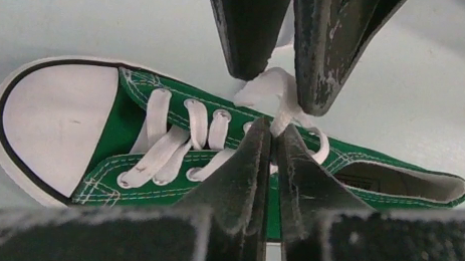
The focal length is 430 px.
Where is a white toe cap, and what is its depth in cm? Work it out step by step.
Location: (57, 106)
Opposite edges: (31, 170), (74, 65)
Apparent size = √((74 - 31)² + (170 - 65)²) = 113 px
True size ≈ 5.6 cm
Distance = focal length × true size / apparent size = 430 × 5.6 / 113 = 21.3 cm
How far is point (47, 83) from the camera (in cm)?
21.8
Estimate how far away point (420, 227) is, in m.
0.033
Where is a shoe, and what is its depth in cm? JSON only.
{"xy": [110, 137], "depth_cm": 21.8}
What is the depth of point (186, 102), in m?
0.229
